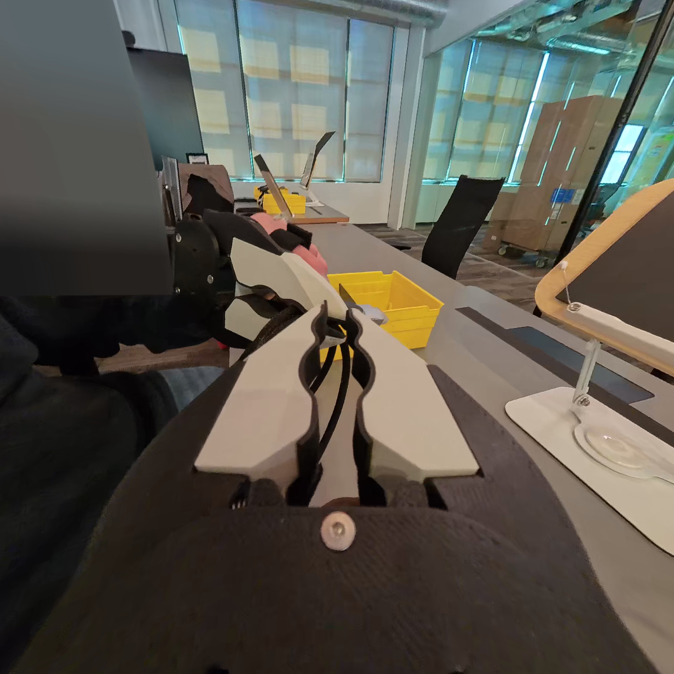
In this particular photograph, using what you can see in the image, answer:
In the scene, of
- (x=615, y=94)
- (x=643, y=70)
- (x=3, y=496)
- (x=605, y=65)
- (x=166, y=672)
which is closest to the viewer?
(x=166, y=672)

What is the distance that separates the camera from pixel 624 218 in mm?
381

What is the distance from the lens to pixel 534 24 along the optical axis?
12.160 ft

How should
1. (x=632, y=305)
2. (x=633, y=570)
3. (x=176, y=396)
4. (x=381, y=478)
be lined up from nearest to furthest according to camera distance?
1. (x=381, y=478)
2. (x=633, y=570)
3. (x=632, y=305)
4. (x=176, y=396)

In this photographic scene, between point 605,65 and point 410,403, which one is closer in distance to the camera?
point 410,403

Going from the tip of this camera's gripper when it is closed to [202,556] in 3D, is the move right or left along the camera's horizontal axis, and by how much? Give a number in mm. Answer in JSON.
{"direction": "left", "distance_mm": 23}

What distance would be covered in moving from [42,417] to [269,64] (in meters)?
5.310

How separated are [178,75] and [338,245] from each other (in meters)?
2.799

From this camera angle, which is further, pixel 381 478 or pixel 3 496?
pixel 3 496

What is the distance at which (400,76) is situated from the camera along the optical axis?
14.297 ft

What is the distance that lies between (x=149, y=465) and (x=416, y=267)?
1.123 meters

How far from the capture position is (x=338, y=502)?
31.2 cm

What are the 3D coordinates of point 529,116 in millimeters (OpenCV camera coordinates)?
(3161, -3623, 4651)

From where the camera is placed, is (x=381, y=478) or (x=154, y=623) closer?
(x=154, y=623)

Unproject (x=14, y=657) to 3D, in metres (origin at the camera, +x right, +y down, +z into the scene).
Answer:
(-0.187, 0.186, 0.164)

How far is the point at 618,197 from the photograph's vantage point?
3.744 m

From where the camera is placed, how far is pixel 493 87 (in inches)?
177.33

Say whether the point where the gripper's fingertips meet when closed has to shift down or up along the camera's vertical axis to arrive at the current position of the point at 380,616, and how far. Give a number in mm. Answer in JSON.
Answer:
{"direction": "down", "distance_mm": 55}

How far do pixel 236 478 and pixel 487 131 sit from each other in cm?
645.7

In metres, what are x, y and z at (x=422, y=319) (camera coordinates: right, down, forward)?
(0.163, -0.032, 0.538)

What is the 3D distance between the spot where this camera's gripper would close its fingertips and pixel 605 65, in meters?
6.292

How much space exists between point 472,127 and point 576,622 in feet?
20.675

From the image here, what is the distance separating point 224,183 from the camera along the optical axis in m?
2.385

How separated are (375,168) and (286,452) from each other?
5772 millimetres

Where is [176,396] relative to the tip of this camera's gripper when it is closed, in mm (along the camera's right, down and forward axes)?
(-245, 106, 279)

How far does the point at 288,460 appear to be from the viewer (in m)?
0.067

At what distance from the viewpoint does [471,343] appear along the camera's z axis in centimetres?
61.0
